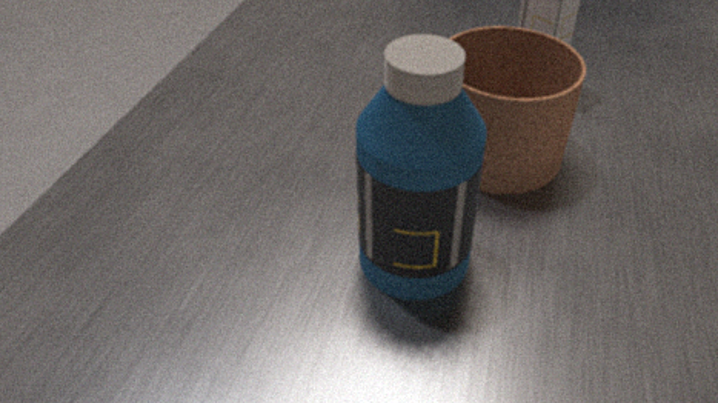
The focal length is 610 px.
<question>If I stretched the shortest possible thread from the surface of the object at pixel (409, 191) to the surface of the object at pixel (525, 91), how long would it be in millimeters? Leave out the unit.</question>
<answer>31</answer>
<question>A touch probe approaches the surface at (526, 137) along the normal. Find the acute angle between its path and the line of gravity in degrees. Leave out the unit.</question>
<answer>89</answer>
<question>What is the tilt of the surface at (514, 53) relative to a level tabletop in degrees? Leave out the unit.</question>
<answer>89</answer>
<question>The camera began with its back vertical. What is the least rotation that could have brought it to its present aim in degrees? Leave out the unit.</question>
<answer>43</answer>
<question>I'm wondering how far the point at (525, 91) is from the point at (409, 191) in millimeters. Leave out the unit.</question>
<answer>164</answer>
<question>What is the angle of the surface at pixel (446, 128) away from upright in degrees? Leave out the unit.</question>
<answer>32</answer>
